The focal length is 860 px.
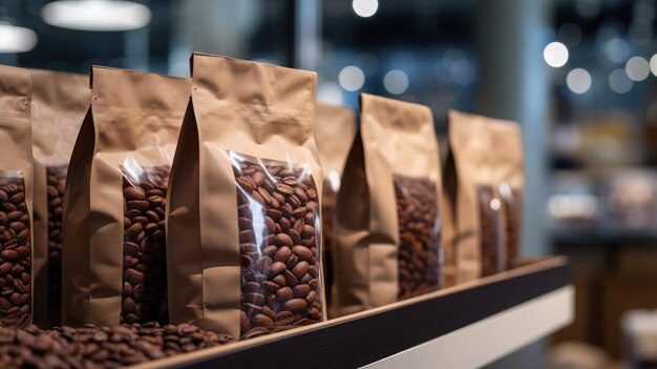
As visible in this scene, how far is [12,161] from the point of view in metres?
0.81

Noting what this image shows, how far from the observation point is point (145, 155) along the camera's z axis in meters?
0.88

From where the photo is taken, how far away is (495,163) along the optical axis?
1494 millimetres

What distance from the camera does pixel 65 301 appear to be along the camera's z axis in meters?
0.83

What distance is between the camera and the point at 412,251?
3.72 feet

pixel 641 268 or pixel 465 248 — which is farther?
pixel 641 268

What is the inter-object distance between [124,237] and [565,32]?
363 inches

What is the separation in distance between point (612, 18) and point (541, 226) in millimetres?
6545

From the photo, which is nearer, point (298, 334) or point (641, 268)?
point (298, 334)

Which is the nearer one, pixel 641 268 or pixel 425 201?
pixel 425 201

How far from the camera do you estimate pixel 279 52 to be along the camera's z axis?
75.8 inches

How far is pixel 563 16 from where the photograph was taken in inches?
353

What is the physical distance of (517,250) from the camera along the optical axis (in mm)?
1548

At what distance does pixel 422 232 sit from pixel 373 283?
0.13 meters

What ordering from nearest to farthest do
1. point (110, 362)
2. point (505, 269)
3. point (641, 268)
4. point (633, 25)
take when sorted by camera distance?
1. point (110, 362)
2. point (505, 269)
3. point (641, 268)
4. point (633, 25)

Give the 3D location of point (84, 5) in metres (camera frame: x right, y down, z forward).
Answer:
(-0.85, -0.62, 3.02)

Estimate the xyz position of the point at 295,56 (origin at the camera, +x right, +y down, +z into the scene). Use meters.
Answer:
(-0.07, -0.25, 1.70)

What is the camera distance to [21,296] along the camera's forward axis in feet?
2.59

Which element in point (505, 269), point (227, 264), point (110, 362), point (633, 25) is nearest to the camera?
point (110, 362)

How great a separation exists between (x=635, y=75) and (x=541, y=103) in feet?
24.5

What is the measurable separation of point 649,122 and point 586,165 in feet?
2.78

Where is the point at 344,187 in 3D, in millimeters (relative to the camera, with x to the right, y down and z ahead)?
(20, 4, 1076)

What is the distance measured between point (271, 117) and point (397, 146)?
0.30 m
